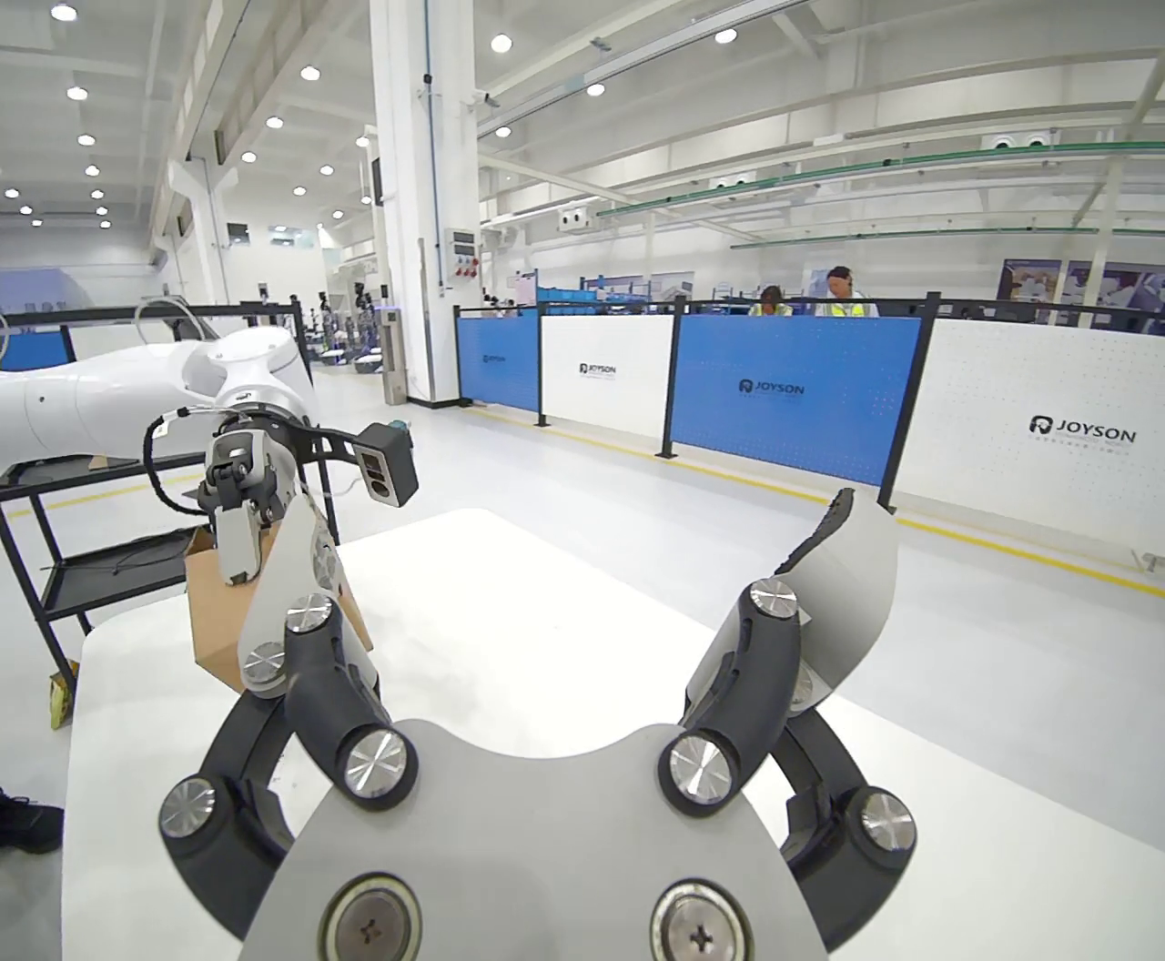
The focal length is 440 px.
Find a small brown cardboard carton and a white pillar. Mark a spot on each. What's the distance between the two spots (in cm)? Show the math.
Small brown cardboard carton: at (220, 605), depth ~ 26.3 cm
White pillar: at (419, 38), depth ~ 340.6 cm
Gap across the image ~ 376.6 cm
Depth gap = 340.6 - 26.3 = 314.3 cm
Straight-line distance = sqrt(gap across the image**2 + depth gap**2) = sqrt(376.6**2 + 314.3**2) = 490.5 cm
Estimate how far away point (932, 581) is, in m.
1.67
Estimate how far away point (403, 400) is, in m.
4.50
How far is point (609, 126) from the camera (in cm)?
527.2
